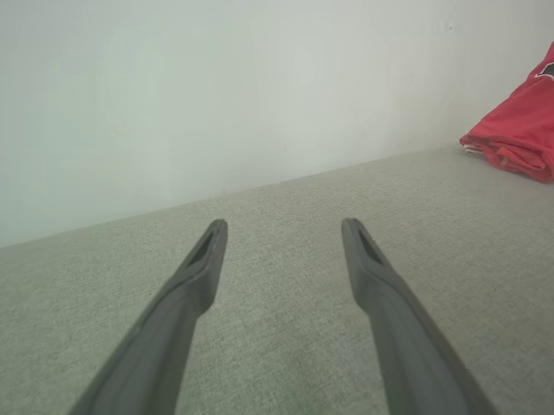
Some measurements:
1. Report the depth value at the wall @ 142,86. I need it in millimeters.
392mm from the camera.
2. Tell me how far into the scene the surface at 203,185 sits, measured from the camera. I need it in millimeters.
Approximately 485mm.
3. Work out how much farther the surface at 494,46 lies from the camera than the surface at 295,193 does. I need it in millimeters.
by 358mm
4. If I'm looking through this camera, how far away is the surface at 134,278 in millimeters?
That's 202mm.
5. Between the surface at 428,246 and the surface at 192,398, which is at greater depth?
The surface at 428,246 is further away.
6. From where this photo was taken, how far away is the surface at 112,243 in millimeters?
Looks like 251mm.
